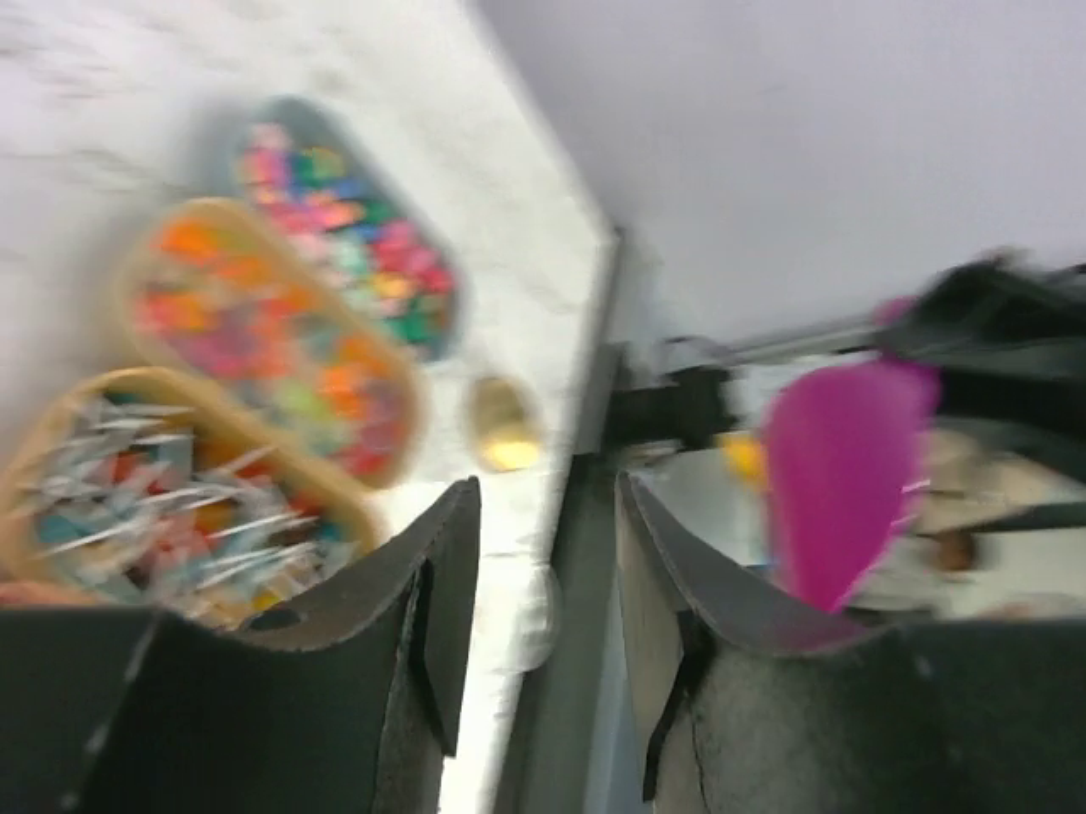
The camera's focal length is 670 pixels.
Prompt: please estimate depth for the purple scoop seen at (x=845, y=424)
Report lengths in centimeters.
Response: About 20.6 centimeters.

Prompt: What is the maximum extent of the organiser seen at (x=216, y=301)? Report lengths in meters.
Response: About 0.190 meters.

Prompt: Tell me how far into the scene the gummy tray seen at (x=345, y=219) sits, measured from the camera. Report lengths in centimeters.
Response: About 42.7 centimeters.

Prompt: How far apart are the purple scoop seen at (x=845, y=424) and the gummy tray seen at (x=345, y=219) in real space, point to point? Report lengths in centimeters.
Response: About 34.0 centimeters.

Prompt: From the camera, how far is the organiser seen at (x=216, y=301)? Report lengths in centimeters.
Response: About 34.6 centimeters.

